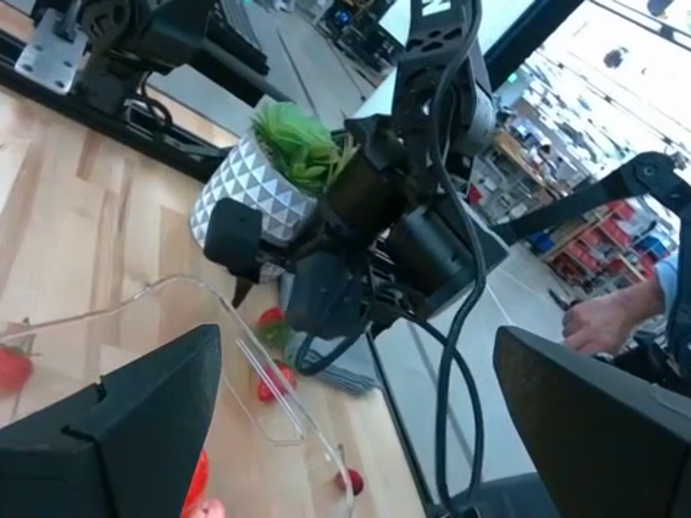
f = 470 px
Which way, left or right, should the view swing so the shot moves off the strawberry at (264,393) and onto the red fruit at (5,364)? left
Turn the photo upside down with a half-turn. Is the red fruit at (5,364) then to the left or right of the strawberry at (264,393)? right
